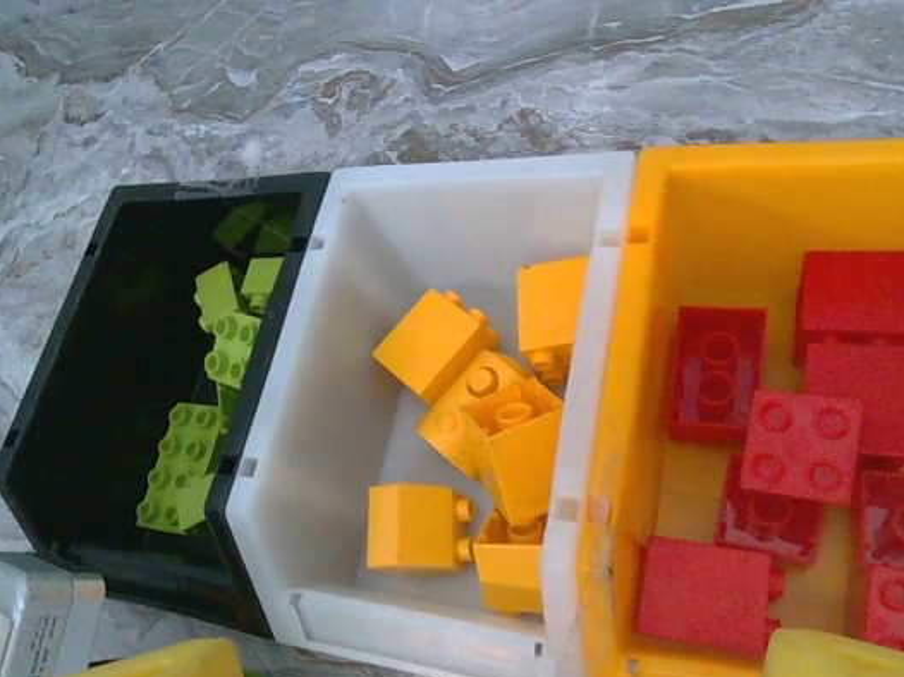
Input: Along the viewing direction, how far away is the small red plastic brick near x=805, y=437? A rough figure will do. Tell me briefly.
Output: Around 8 inches.
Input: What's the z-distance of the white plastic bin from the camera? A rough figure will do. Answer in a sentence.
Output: The depth is 11 inches.
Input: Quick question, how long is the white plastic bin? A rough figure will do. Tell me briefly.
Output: Around 7 inches long.
